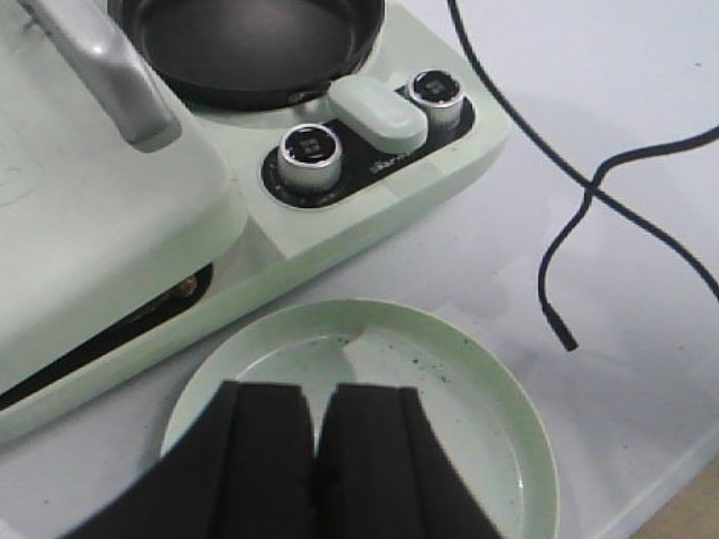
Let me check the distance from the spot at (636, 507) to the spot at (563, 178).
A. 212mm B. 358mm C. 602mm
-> A.
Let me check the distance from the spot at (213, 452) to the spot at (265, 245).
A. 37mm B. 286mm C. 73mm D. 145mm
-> B.
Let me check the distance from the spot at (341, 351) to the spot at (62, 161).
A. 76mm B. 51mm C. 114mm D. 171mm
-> D.
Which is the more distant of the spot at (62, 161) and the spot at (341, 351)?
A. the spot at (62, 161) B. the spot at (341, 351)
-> B.
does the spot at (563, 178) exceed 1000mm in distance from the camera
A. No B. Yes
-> A.
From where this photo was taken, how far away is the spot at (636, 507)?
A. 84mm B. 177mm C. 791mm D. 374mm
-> D.
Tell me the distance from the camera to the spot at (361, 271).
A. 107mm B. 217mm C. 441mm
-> C.
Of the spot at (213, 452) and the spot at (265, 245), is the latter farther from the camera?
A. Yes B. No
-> A.
